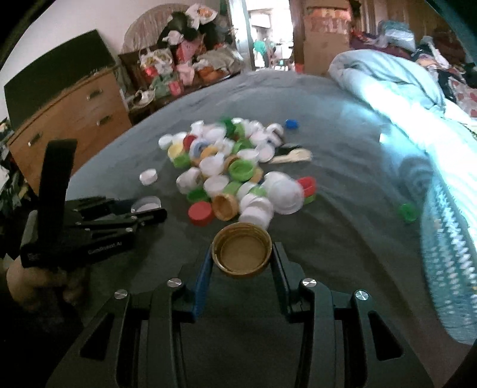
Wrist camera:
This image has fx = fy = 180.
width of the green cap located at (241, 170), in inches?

1.2 in

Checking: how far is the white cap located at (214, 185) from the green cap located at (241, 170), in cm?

3.5 cm

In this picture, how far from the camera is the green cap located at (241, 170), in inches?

8.2 in

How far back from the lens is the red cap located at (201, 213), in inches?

7.6 in

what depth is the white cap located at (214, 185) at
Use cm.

20.4 cm

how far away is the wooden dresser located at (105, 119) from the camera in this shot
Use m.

0.777 m

